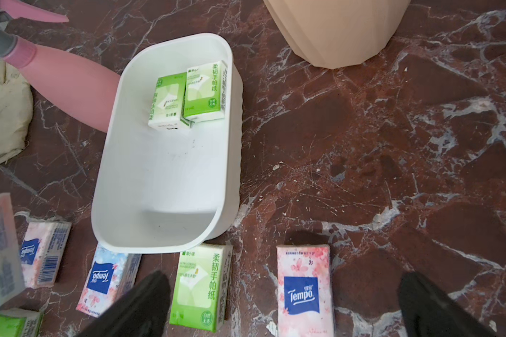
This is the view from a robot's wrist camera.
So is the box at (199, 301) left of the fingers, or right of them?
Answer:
left
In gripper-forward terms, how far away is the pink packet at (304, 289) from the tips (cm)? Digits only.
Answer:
8.4
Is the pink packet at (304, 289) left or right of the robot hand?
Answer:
right
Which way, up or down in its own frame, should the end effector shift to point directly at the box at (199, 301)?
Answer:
down
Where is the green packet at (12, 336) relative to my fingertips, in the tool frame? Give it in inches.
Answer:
12.9 left / 9.4 down / 3.9 forward
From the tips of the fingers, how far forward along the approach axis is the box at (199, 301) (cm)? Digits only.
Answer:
9.0
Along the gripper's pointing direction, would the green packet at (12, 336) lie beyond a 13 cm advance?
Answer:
no
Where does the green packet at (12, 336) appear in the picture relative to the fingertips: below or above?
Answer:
below
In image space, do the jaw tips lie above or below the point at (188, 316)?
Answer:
above
